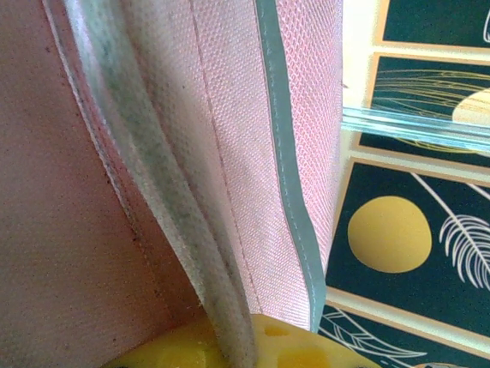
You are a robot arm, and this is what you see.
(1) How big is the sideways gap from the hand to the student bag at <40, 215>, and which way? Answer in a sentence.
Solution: With respect to the gripper tips, the lateral displacement of the student bag at <40, 215> is 34 millimetres left.
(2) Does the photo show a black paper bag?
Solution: no
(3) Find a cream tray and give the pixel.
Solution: I don't see a cream tray.
